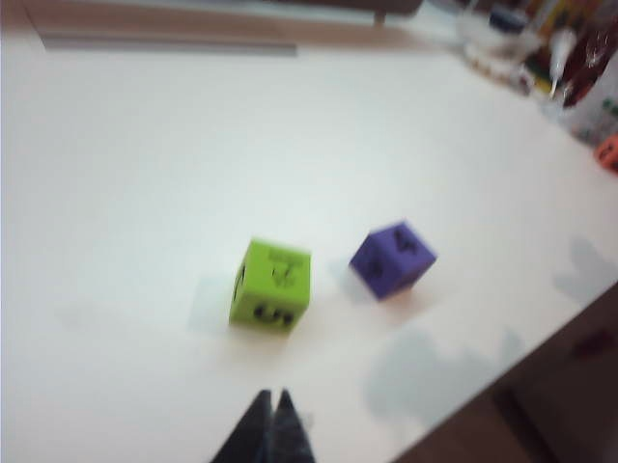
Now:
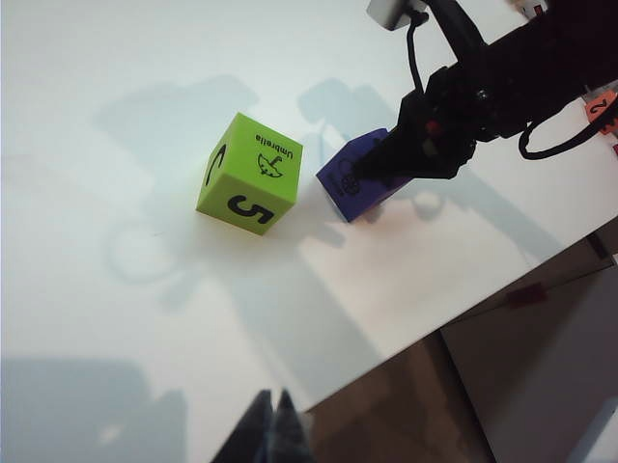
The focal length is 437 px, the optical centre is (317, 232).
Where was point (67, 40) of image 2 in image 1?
[115, 202]
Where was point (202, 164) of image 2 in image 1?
[231, 285]
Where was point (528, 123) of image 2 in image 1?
moved
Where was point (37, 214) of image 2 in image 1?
[101, 350]
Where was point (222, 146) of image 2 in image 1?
[243, 267]
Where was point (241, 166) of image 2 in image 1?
[259, 281]
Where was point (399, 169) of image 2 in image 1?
moved
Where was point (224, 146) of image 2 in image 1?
[244, 267]
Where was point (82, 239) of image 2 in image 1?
[138, 364]
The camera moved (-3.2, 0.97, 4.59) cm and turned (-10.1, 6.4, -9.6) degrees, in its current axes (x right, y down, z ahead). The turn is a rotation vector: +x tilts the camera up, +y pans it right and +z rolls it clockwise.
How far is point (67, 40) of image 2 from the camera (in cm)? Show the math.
Same point in image 1: (115, 202)
Lens distortion: small
With the camera's turn undone = (115, 202) rotated by (10.1, -6.4, 9.6) degrees = (59, 77)
Disparity in y = 77 - 40 = 37 px
Pixels from centre = 77 - 232 = -155 px
Depth = (focal length * move down - pixels from centre * move ahead) / disparity = (437 * 0.97 - (-155) * 4.59) / 37 = (423.89 - (-711.45)) / 37 = 1135.34 / 37 = 30.7 cm
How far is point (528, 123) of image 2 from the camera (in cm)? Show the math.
Same point in image 1: it moved, so can't triangulate
Depth: about 28.9 cm
